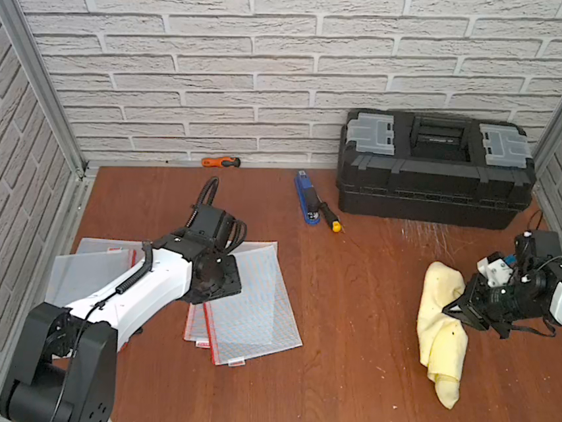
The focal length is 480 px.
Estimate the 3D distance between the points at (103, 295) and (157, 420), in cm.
41.2
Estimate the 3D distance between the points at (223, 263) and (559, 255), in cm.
53.3
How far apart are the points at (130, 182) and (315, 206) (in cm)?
47.2
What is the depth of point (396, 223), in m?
1.125
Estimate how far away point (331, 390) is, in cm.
87.3
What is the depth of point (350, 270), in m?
1.036
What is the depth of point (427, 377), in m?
0.834
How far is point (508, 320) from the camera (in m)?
0.755
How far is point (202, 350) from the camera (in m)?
0.917
